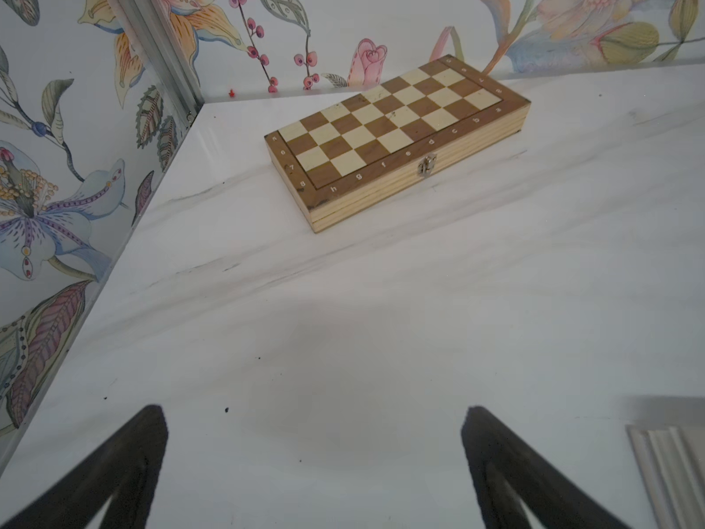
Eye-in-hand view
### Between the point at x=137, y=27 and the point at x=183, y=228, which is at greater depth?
The point at x=137, y=27 is deeper.

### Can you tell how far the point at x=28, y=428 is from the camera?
Close to 7.7in.

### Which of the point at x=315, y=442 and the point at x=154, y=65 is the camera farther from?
The point at x=154, y=65 is further.

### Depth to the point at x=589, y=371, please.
Its depth is about 8.0in.

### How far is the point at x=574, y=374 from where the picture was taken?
7.9in.

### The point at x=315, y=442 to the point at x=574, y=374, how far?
Estimated: 6.5in.

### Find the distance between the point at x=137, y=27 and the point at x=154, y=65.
Best guess: 1.7in.

